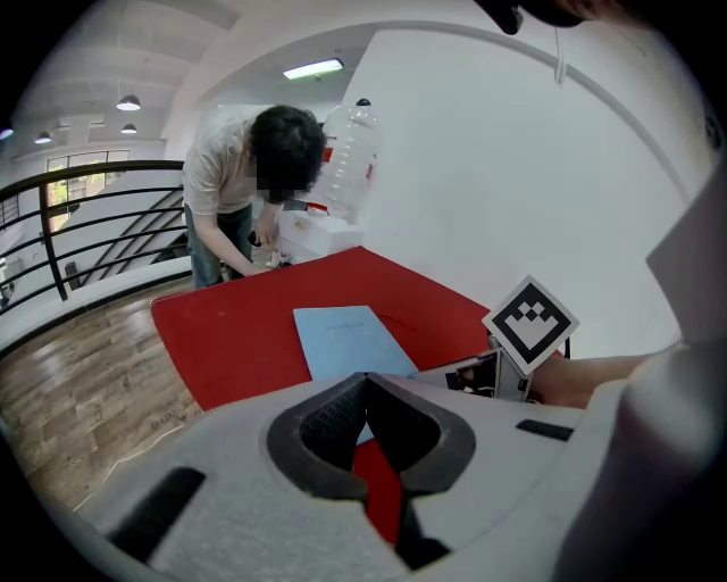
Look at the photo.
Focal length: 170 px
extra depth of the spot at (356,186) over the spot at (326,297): 28 cm.
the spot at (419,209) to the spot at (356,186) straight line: 29 cm.
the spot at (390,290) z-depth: 49 cm.
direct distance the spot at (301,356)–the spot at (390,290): 33 cm.
